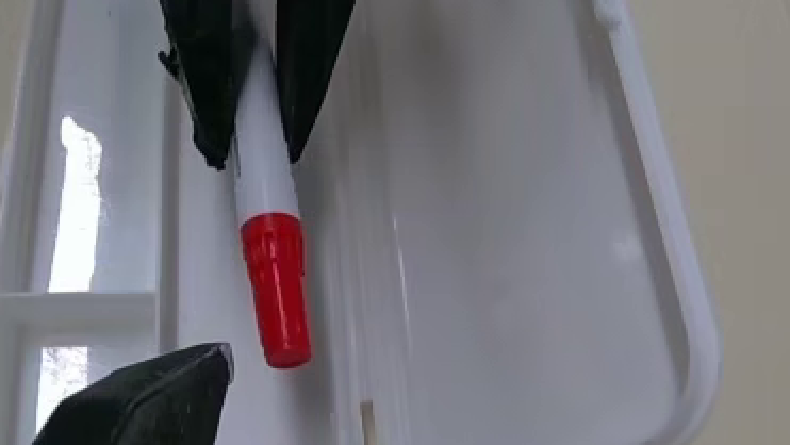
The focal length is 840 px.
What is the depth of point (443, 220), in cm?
21.0
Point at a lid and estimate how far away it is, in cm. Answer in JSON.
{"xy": [505, 288], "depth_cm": 18.7}
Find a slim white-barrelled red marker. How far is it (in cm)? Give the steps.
Position in the image: (265, 186)
Edge pixels: (232, 152), (287, 144)
Apparent size = √((287 − 232)² + (152 − 144)²) = 56 px
True size ≈ 1.2 cm
Depth = focal length × true size ÷ apparent size = 840 × 1.2 ÷ 56 = 18.0 cm
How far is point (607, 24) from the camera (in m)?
0.17
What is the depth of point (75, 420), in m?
0.07
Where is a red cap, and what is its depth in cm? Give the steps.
Position in the image: (273, 239)
Edge pixels: (269, 213), (283, 368)
Apparent size = √((283 − 269)² + (368 − 213)²) = 156 px
True size ≈ 3.3 cm
Depth = focal length × true size ÷ apparent size = 840 × 3.3 ÷ 156 = 17.8 cm
